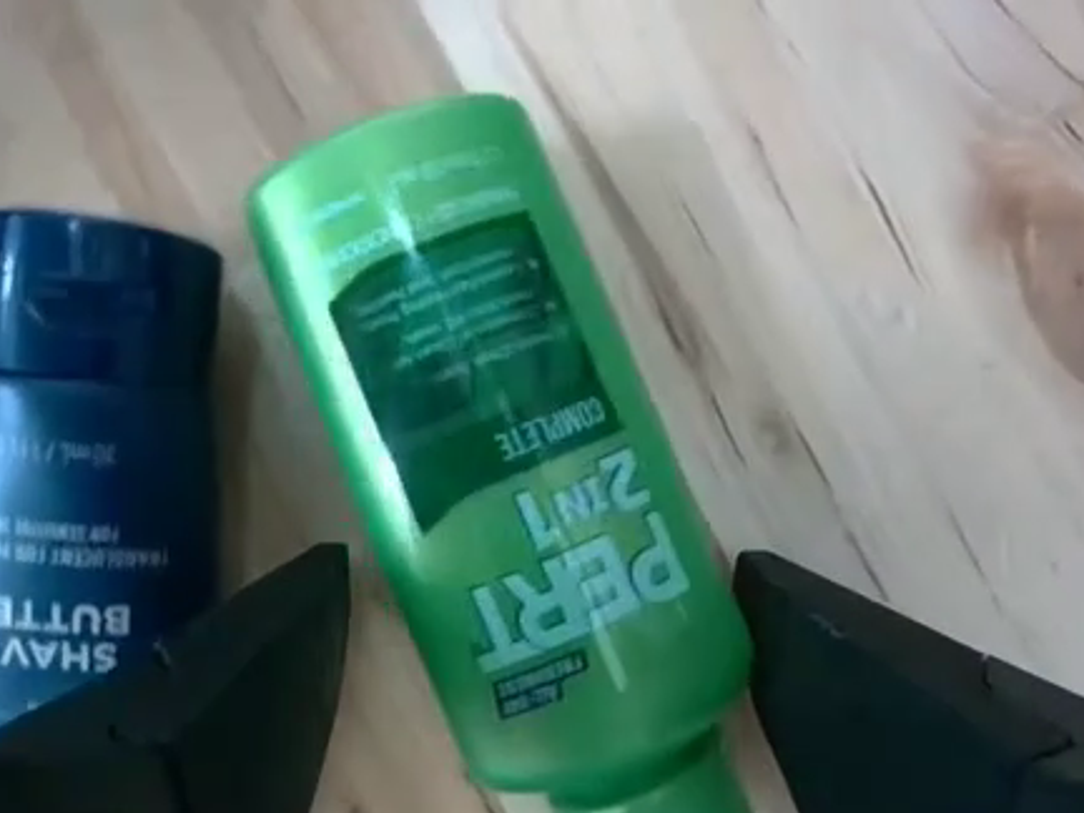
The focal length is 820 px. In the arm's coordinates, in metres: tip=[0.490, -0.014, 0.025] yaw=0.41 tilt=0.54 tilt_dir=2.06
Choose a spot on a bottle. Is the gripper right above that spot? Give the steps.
Bottle: pixel (578, 631)
Spot straight below the gripper: (549, 600)
Offset right in the image ≈ 0.003 m
Offset up in the image ≈ -0.003 m
Image right, in the arm's axes = (cos(yaw), sin(yaw)) = (cos(0.41), sin(0.41)) = (0.917, 0.399)
Image up, in the arm's axes = (-sin(yaw), cos(yaw)) = (-0.399, 0.917)
Move = offset right * image right + offset up * image up = 0.003 * (0.917, 0.399) + (-0.003) * (-0.399, 0.917) = (0.004, -0.002) m
New position = tip + move = (0.490, -0.014) + (0.004, -0.002) = (0.494, -0.016) m
Distance to move = sqrt(0.004^2 + (-0.002)^2) = 0.004 m
Lined up (within 0.02 m)? 0.004 < 0.02, so yes
